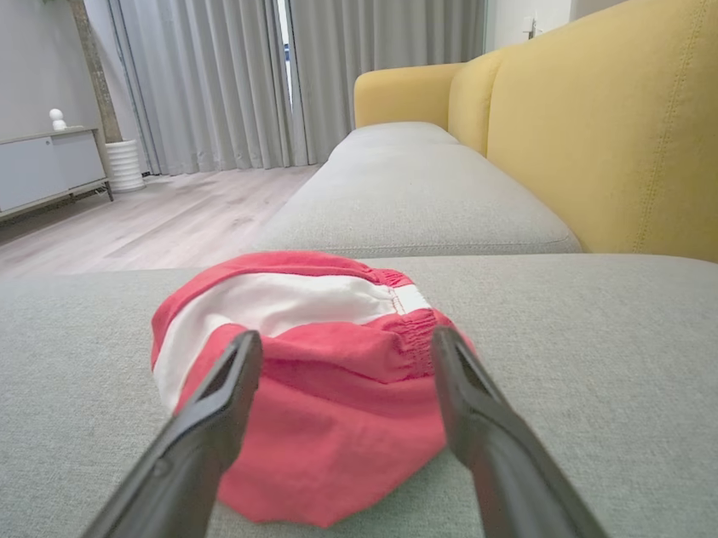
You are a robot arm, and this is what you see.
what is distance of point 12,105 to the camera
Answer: around 254.8 cm
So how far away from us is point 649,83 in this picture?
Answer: around 56.8 cm
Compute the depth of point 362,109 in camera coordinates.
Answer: around 283.2 cm
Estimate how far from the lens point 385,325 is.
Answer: around 20.6 cm
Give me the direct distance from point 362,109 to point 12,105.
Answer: around 219.0 cm
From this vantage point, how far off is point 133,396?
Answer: around 26.6 cm
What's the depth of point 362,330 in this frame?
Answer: around 19.7 cm
